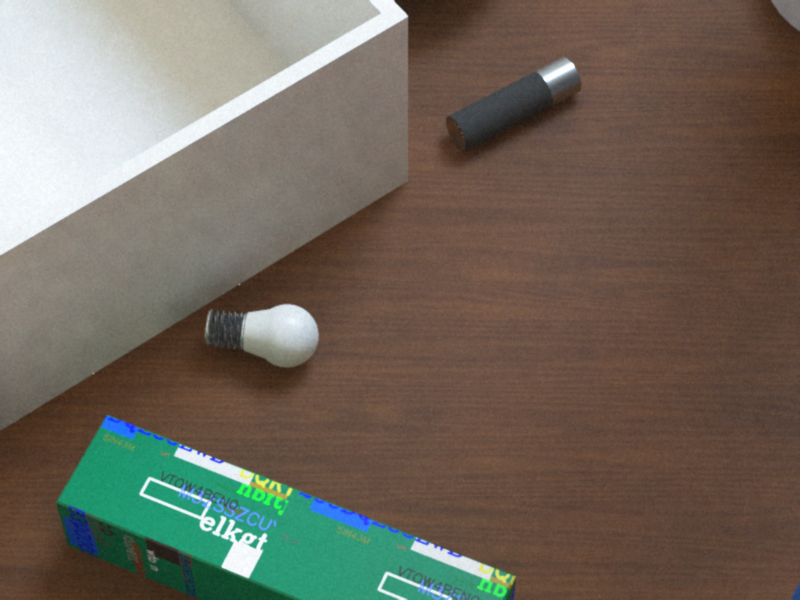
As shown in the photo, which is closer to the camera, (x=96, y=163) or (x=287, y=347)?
(x=287, y=347)

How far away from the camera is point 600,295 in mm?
1049

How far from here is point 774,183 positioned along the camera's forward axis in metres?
1.081

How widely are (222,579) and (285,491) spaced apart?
0.144ft

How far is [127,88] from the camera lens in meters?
1.108

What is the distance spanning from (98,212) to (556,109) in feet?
0.857

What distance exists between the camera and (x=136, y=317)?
1017mm

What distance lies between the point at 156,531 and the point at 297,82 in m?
0.193

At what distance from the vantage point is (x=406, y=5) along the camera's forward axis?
1.138m

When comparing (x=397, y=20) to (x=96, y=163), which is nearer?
(x=397, y=20)

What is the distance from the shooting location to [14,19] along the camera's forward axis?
113.1 cm

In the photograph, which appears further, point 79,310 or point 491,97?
point 491,97

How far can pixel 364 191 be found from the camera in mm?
1064

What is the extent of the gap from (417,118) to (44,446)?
0.239m

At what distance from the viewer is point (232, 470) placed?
0.956 meters

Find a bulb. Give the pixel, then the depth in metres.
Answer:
(266,333), 1.011 metres

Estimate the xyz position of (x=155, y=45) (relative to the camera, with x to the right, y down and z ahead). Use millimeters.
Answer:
(-117, -122, 1122)

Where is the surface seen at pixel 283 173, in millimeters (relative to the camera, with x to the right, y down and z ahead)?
(-50, -55, 1009)
